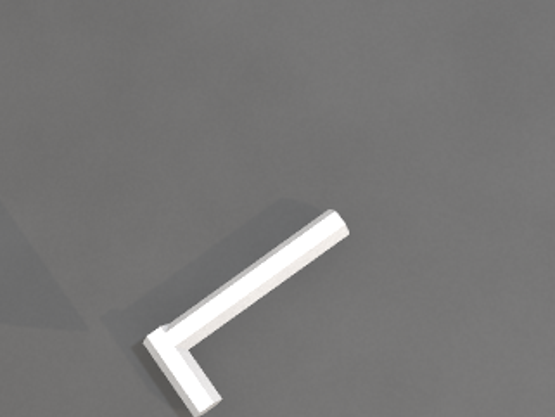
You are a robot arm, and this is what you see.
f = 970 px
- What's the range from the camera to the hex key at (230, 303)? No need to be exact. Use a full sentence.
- The estimated depth of the hex key at (230, 303) from the camera is 18 cm.
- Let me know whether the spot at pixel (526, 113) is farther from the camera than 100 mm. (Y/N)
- Y
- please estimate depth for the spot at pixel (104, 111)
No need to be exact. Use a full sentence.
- The spot at pixel (104, 111) appears at a camera distance of 20 cm.
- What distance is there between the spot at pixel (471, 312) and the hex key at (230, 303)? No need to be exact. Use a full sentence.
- The vector from the spot at pixel (471, 312) to the hex key at (230, 303) has a length of 5 cm.
